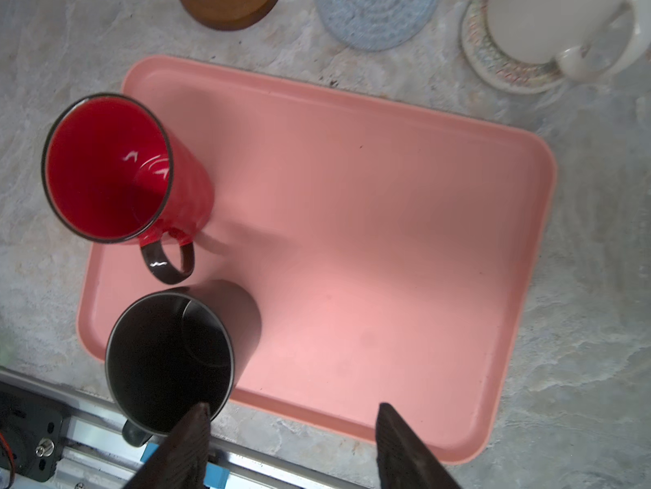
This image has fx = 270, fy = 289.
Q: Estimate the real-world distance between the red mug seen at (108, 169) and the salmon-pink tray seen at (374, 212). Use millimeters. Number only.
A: 227
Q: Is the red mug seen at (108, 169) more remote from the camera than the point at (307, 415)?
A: Nope.
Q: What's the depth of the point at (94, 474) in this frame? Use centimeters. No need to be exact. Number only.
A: 23
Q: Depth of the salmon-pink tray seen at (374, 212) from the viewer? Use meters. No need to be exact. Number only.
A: 0.26
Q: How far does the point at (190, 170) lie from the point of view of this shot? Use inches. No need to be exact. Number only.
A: 7
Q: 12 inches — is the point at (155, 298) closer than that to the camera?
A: Yep.
